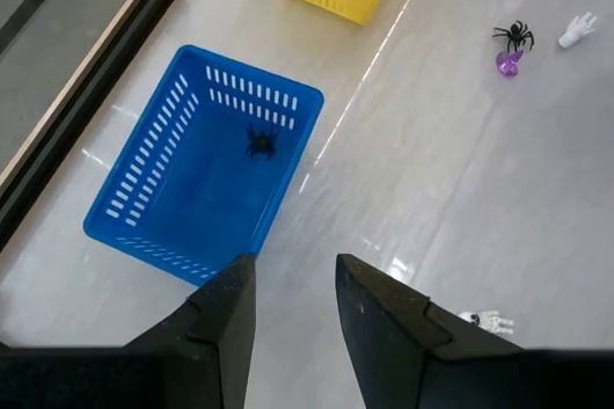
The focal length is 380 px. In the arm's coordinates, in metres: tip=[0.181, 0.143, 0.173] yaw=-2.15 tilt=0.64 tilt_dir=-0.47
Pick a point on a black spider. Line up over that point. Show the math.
Black spider: at (518, 33)
Going straight down, the gripper lands at: (296, 297)
Gap right in the picture ≈ 0.197 m
Gap up in the picture ≈ 0.222 m
Picture right, in the arm's axes = (cos(yaw), sin(yaw)) = (cos(-2.15), sin(-2.15)) = (-0.547, -0.837)
Picture up, in the arm's axes = (-sin(yaw), cos(yaw)) = (0.837, -0.547)
Move = gap right * picture right + gap up * picture up = 0.197 * (-0.547, -0.837) + 0.222 * (0.837, -0.547) = (0.078, -0.286) m
Target = tip + move = (0.181, 0.143) + (0.078, -0.286) = (0.259, -0.143) m
Distance to move = sqrt(0.078^2 + (-0.286)^2) = 0.296 m
Lined up before the move (within 0.02 m)? 0.296 >= 0.02, so no
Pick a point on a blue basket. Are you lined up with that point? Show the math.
Blue basket: at (183, 211)
Going straight down, the gripper lands at: (296, 297)
Gap right in the picture ≈ -0.088 m
Gap up in the picture ≈ 0.067 m
Picture right, in the arm's axes = (cos(yaw), sin(yaw)) = (cos(-2.15), sin(-2.15)) = (-0.547, -0.837)
Picture up, in the arm's axes = (-sin(yaw), cos(yaw)) = (0.837, -0.547)
Move = gap right * picture right + gap up * picture up = -0.088 * (-0.547, -0.837) + 0.067 * (0.837, -0.547) = (0.104, 0.037) m
Target = tip + move = (0.181, 0.143) + (0.104, 0.037) = (0.285, 0.180) m
Distance to move = sqrt(0.104^2 + 0.037^2) = 0.110 m
Lined up (within 0.02 m)? 0.110 >= 0.02, so no
